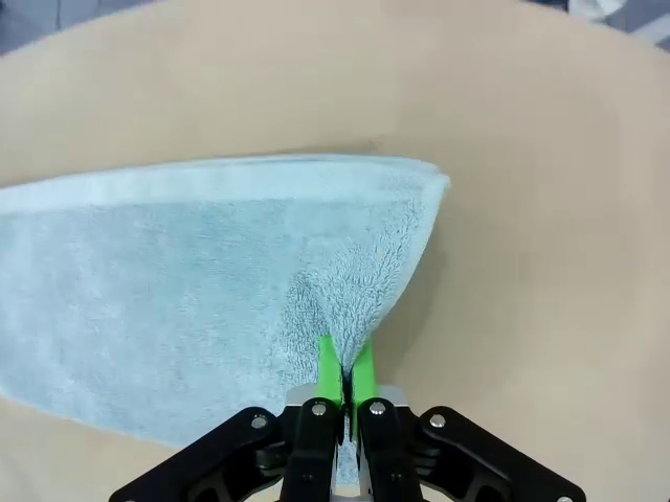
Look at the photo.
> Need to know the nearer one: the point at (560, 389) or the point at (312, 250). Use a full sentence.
Of the point at (560, 389) and the point at (312, 250), nearest the camera position is the point at (312, 250).
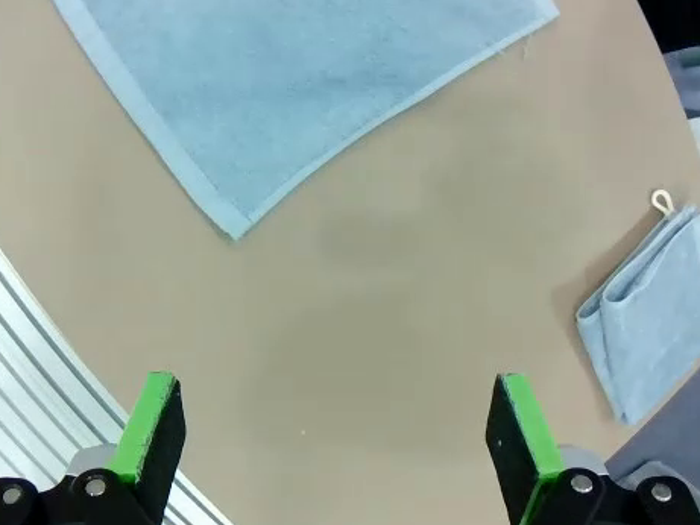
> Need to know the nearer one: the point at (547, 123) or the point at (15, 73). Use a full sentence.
Of the point at (547, 123) and the point at (15, 73), nearest the camera position is the point at (15, 73).
